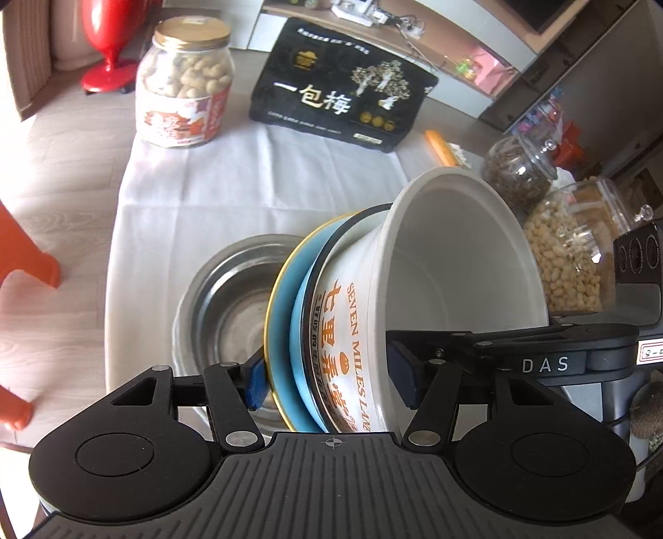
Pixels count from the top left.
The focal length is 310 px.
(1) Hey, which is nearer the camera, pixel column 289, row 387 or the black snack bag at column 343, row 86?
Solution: pixel column 289, row 387
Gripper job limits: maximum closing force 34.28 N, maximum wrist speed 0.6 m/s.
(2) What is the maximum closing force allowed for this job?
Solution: 34.28 N
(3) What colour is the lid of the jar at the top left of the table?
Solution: Gold
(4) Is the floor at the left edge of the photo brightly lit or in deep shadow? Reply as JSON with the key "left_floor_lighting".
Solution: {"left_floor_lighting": "brightly lit"}
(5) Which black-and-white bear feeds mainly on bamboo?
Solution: Giant panda
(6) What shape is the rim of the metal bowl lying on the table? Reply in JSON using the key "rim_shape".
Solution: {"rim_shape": "round"}
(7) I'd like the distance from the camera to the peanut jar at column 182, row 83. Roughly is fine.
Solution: 26 centimeters
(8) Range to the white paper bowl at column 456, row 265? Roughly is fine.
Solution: 18 centimeters
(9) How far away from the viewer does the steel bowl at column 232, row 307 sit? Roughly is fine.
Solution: 25 centimeters
